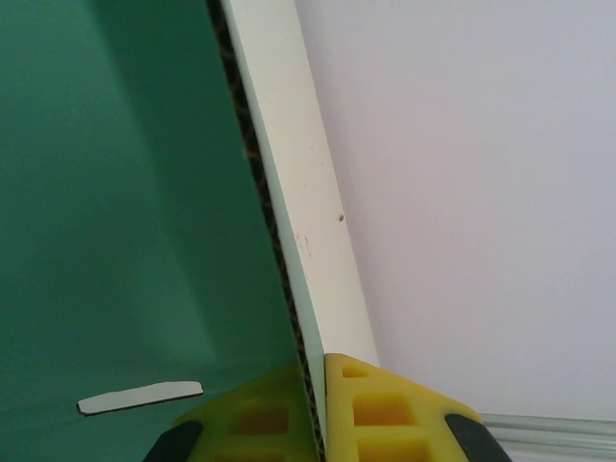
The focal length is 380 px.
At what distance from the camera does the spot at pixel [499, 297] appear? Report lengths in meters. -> roughly 0.430 meters
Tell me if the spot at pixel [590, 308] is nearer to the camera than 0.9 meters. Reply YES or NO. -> YES
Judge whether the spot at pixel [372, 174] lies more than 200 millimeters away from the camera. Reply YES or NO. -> YES
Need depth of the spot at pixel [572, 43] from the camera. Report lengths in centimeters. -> roughly 31.6 centimeters
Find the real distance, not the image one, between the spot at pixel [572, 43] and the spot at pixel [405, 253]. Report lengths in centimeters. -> roughly 25.2 centimeters
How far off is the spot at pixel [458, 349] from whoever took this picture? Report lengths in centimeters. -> roughly 47.7 centimeters
